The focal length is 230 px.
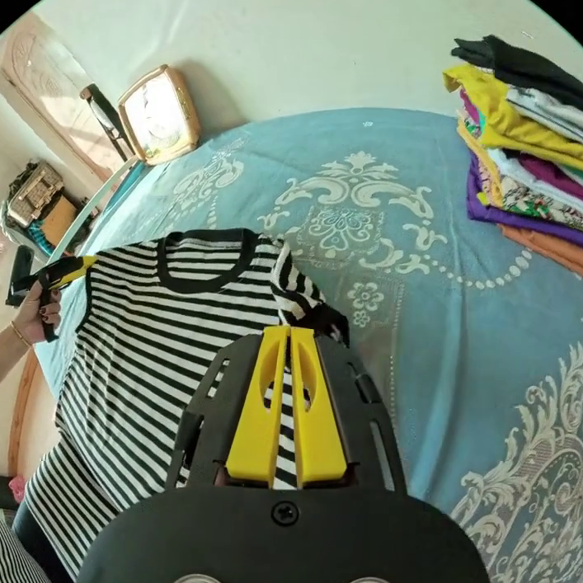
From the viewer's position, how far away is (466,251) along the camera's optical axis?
0.264 m

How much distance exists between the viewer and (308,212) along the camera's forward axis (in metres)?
0.387

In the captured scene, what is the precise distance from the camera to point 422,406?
188 mm

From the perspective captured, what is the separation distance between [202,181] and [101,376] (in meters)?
0.551

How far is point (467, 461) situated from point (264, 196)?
0.518m

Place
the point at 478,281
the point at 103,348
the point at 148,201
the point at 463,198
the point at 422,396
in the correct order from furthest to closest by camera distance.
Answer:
the point at 148,201 > the point at 103,348 > the point at 463,198 > the point at 478,281 > the point at 422,396

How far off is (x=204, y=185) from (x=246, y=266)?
388 mm

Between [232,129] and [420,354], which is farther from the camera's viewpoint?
[232,129]

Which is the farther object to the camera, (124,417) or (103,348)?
(103,348)

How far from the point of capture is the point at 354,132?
1.618ft

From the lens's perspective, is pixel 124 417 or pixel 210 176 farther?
pixel 210 176

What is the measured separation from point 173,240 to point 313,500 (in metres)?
0.514

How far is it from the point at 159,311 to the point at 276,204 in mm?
291

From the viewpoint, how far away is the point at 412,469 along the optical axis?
0.513 ft

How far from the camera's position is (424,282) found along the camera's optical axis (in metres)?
0.260

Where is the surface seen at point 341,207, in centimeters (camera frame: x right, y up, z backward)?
(8.2, 14.1, -37.1)

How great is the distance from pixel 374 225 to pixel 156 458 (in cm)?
45.8

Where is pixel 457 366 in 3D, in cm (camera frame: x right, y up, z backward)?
(17.5, -7.1, -19.7)

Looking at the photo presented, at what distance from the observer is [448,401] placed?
18.2 centimetres

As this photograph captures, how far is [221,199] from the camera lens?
50.7cm

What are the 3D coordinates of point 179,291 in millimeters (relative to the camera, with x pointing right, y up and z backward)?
(-198, 6, -382)

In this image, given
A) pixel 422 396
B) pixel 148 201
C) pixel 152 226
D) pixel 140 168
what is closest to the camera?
pixel 422 396

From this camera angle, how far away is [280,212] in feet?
1.345
